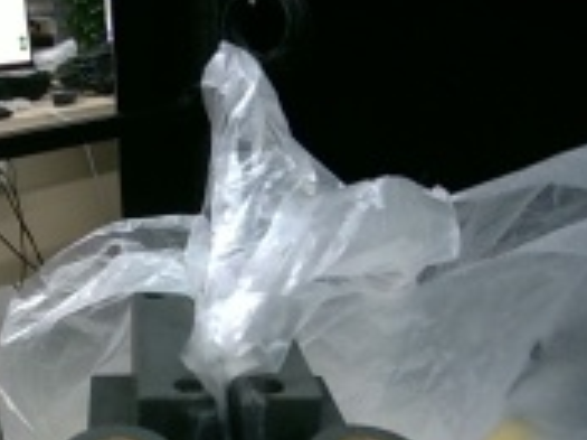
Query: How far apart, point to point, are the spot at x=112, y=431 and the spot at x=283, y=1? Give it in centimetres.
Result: 132.9
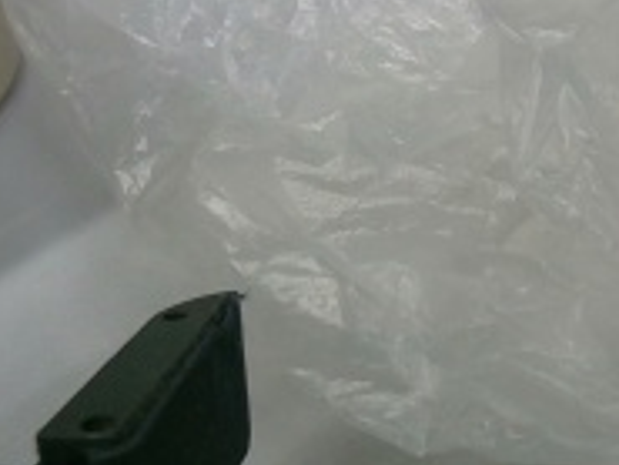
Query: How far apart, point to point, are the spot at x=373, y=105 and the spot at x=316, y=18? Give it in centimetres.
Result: 3.0
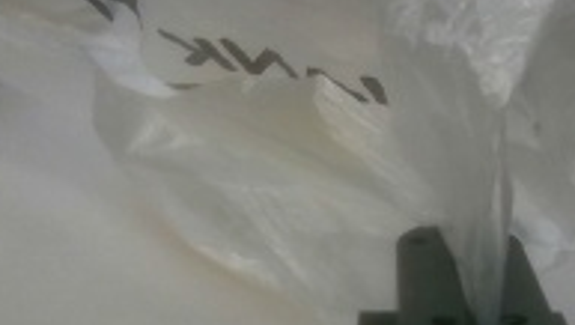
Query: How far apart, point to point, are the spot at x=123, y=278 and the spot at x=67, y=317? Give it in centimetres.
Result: 3.1
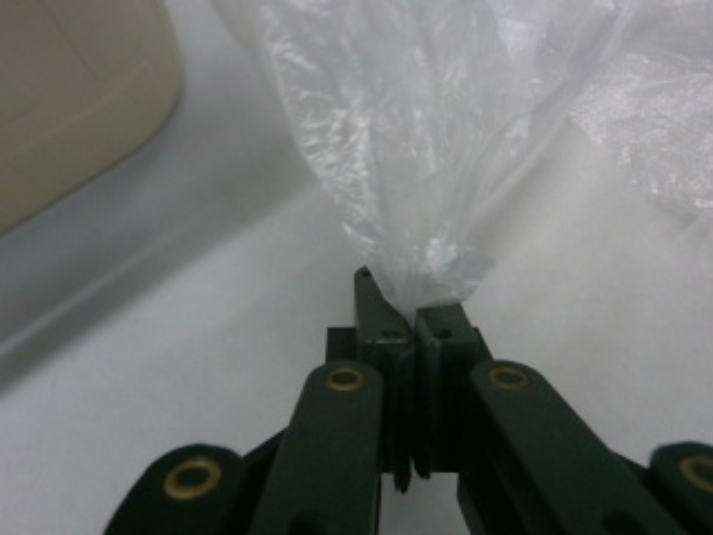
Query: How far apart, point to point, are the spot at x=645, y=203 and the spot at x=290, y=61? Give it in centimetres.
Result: 9.6
